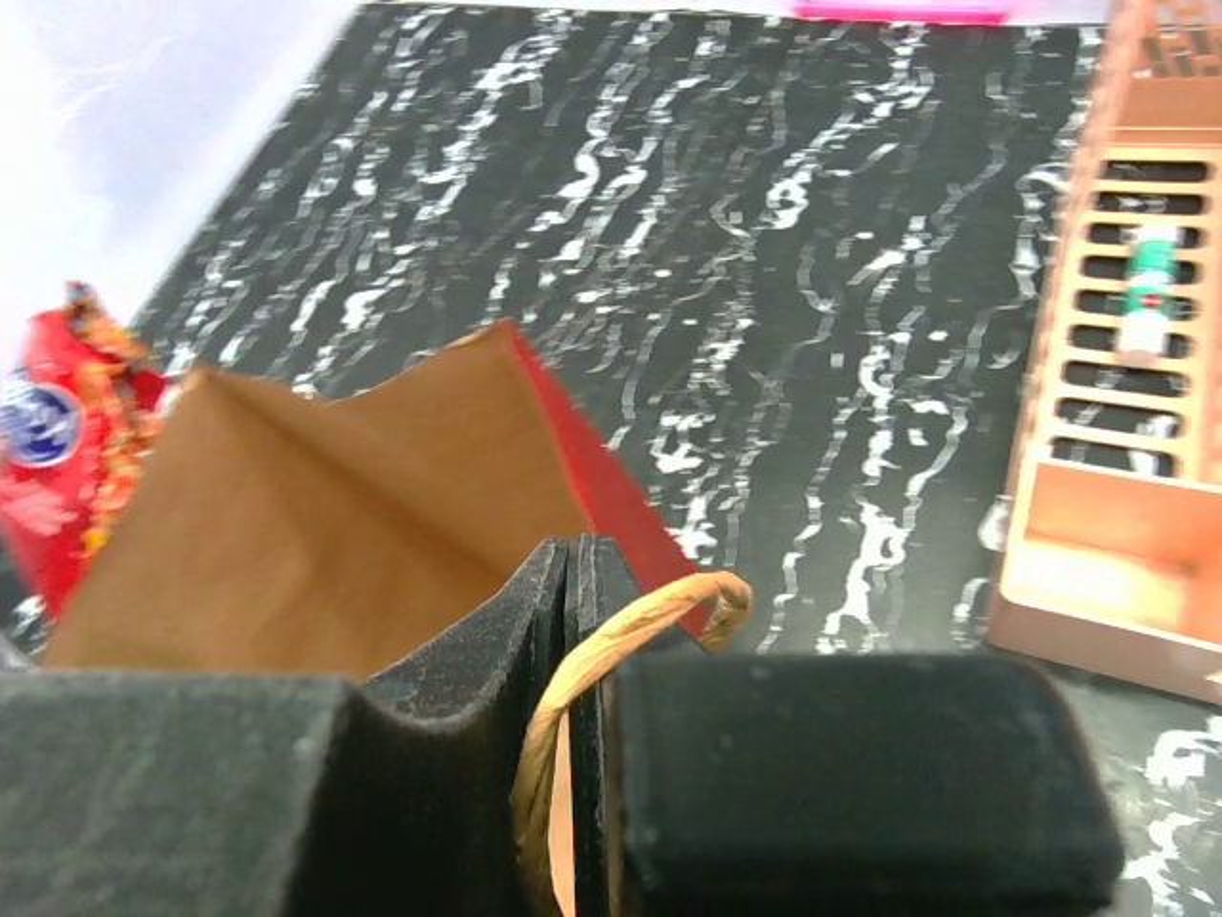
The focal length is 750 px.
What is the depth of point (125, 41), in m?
0.66
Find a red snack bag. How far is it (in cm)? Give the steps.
Location: (79, 400)
Opposite edges: (14, 559), (116, 325)
Size in pixels = sqrt((116 - 14)^2 + (559 - 325)^2) = 255 px
Actual size ≈ 19.4 cm
Distance from the camera = focal length * actual size / size in pixels = 750 * 19.4 / 255 = 57.1 cm
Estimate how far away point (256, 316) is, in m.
0.66
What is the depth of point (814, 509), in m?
0.42
